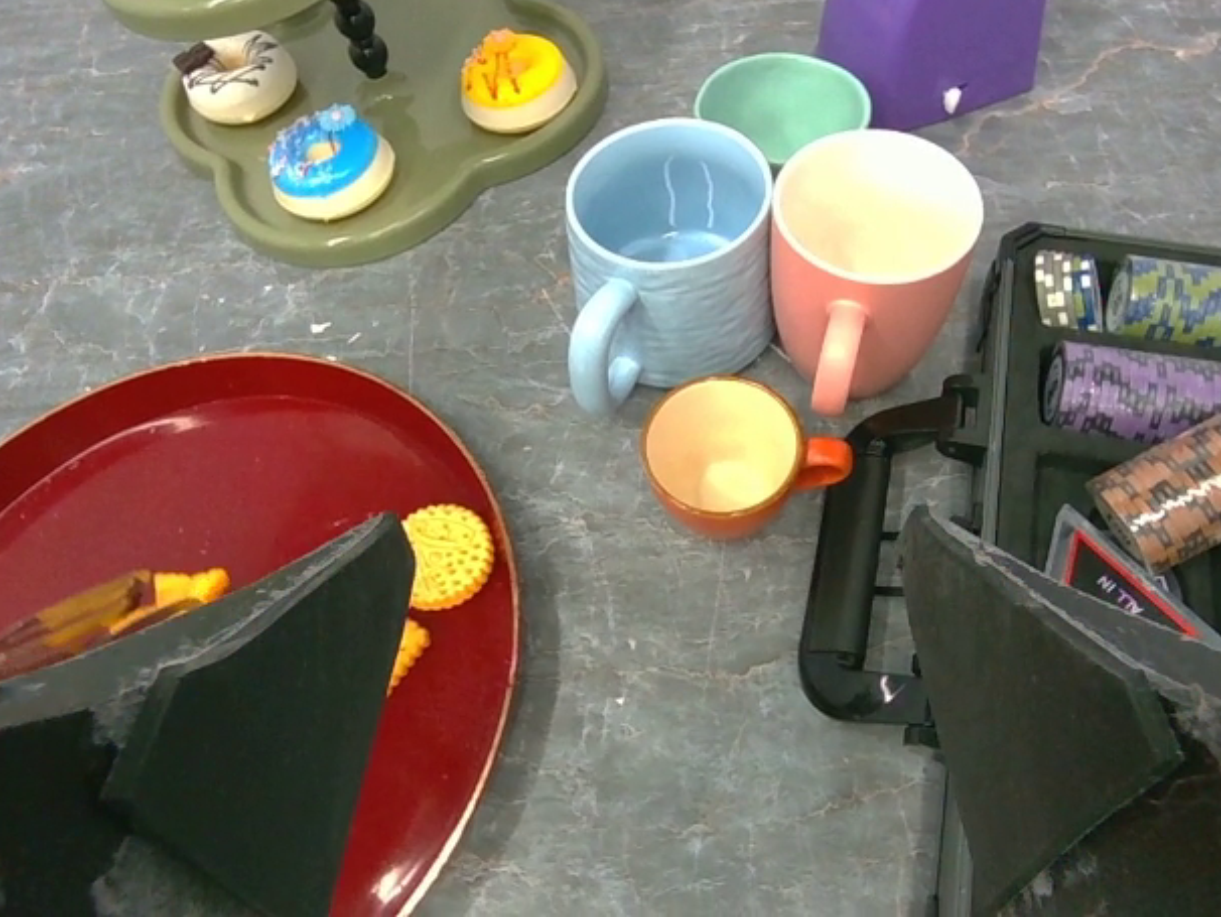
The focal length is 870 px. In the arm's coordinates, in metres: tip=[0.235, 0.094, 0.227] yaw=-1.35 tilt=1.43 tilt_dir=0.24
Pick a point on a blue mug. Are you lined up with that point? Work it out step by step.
Blue mug: at (667, 232)
Going straight down, the gripper lands at: (704, 769)
Gap right in the picture ≈ -0.012 m
Gap up in the picture ≈ 0.251 m
Picture right, in the arm's axes = (cos(yaw), sin(yaw)) = (cos(-1.35), sin(-1.35)) = (0.219, -0.976)
Picture up, in the arm's axes = (-sin(yaw), cos(yaw)) = (0.976, 0.219)
Move = gap right × picture right + gap up × picture up = -0.012 × (0.219, -0.976) + 0.251 × (0.976, 0.219) = (0.242, 0.067) m
Target = tip + move = (0.235, 0.094) + (0.242, 0.067) = (0.477, 0.161) m
Distance to move = √(0.242² + 0.067²) = 0.251 m
Lined up (within 0.02 m)? 0.251 ≥ 0.02, so no
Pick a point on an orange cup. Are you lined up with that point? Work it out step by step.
Orange cup: at (728, 456)
Going straight down, the gripper lands at: (704, 769)
Gap right in the picture ≈ 0.013 m
Gap up in the picture ≈ 0.110 m
Picture right, in the arm's axes = (cos(yaw), sin(yaw)) = (cos(-1.35), sin(-1.35)) = (0.219, -0.976)
Picture up, in the arm's axes = (-sin(yaw), cos(yaw)) = (0.976, 0.219)
Move = gap right × picture right + gap up × picture up = 0.013 × (0.219, -0.976) + 0.110 × (0.976, 0.219) = (0.110, 0.011) m
Target = tip + move = (0.235, 0.094) + (0.110, 0.011) = (0.345, 0.105) m
Distance to move = √(0.110² + 0.011²) = 0.111 m
Lined up (within 0.02 m)? 0.111 ≥ 0.02, so no
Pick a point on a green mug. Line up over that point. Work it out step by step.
Green mug: at (782, 101)
Going straight down, the gripper lands at: (704, 769)
Gap right in the picture ≈ 0.050 m
Gap up in the picture ≈ 0.334 m
Picture right, in the arm's axes = (cos(yaw), sin(yaw)) = (cos(-1.35), sin(-1.35)) = (0.219, -0.976)
Picture up, in the arm's axes = (-sin(yaw), cos(yaw)) = (0.976, 0.219)
Move = gap right × picture right + gap up × picture up = 0.050 × (0.219, -0.976) + 0.334 × (0.976, 0.219) = (0.337, 0.024) m
Target = tip + move = (0.235, 0.094) + (0.337, 0.024) = (0.572, 0.118) m
Distance to move = √(0.337² + 0.024²) = 0.338 m
Lined up before moving (within 0.02 m)? 0.338 ≥ 0.02, so no
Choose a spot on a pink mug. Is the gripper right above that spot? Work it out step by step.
Pink mug: at (871, 232)
Going straight down, the gripper lands at: (704, 769)
Gap right in the picture ≈ 0.078 m
Gap up in the picture ≈ 0.202 m
Picture right, in the arm's axes = (cos(yaw), sin(yaw)) = (cos(-1.35), sin(-1.35)) = (0.219, -0.976)
Picture up, in the arm's axes = (-sin(yaw), cos(yaw)) = (0.976, 0.219)
Move = gap right × picture right + gap up × picture up = 0.078 × (0.219, -0.976) + 0.202 × (0.976, 0.219) = (0.214, -0.032) m
Target = tip + move = (0.235, 0.094) + (0.214, -0.032) = (0.449, 0.062) m
Distance to move = √(0.214² + (-0.032)²) = 0.216 m
Lined up (within 0.02 m)? 0.216 ≥ 0.02, so no
